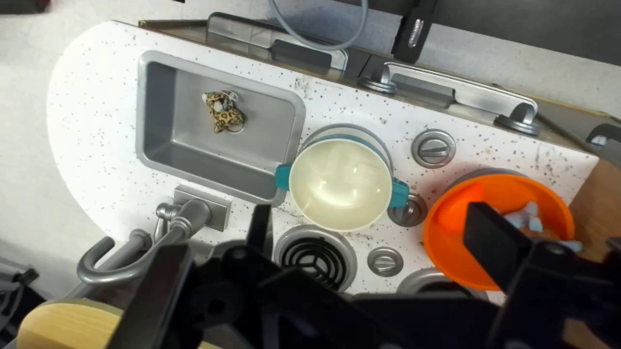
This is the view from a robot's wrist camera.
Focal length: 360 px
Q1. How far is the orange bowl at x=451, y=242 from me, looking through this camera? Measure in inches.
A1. Close to 17.6 inches.

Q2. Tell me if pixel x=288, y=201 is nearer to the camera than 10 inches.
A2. nope

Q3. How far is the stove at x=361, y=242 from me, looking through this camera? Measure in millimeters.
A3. The stove at x=361, y=242 sits about 527 millimeters away.

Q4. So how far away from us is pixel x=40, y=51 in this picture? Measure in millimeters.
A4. Pixel x=40, y=51 sits about 1272 millimeters away.

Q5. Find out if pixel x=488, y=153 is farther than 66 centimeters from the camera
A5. nope

